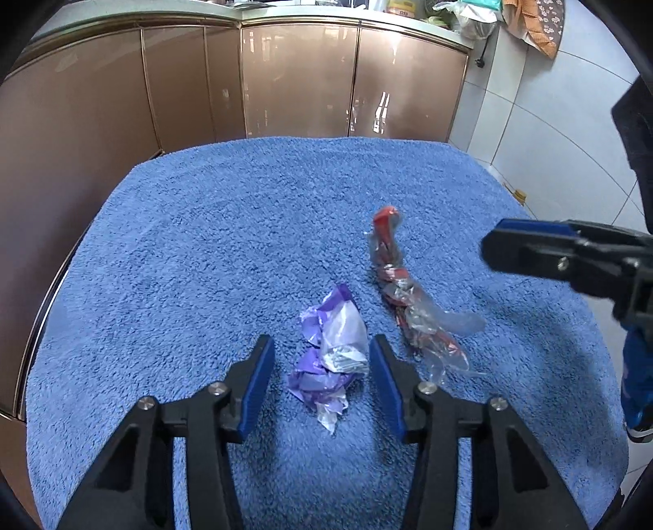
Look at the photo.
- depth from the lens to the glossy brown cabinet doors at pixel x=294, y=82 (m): 0.767
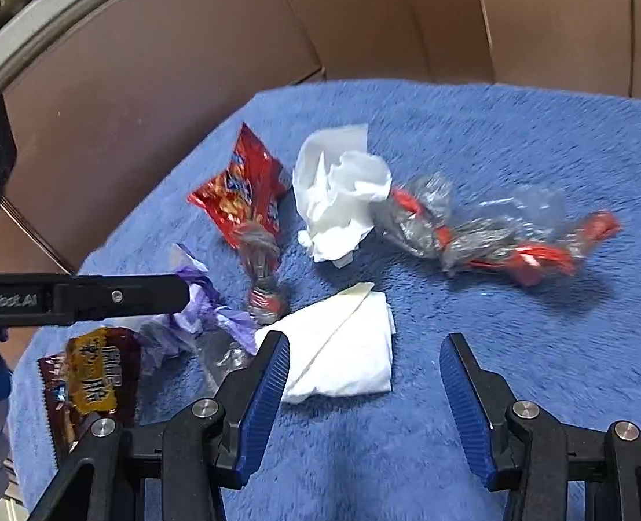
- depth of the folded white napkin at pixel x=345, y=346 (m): 0.164
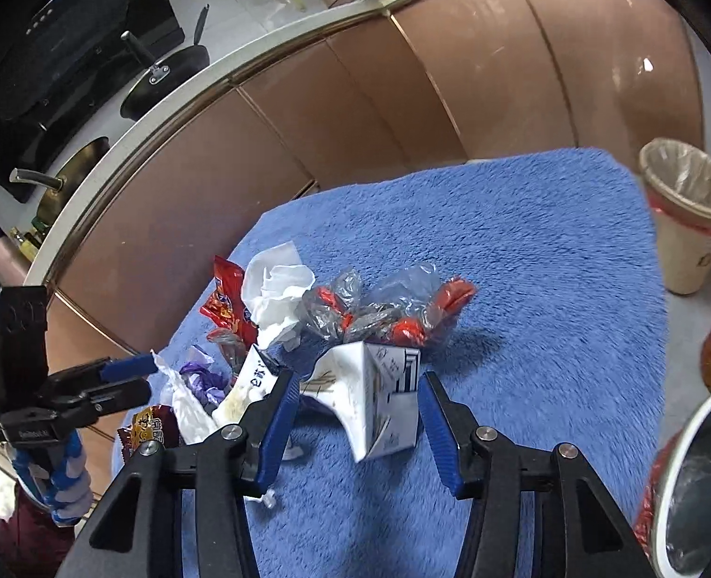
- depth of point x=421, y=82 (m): 0.770
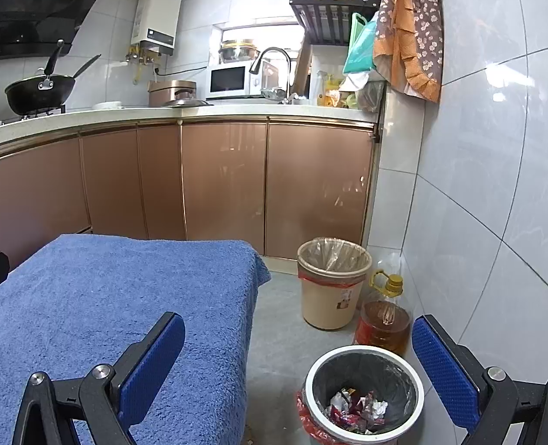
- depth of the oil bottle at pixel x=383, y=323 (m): 0.666
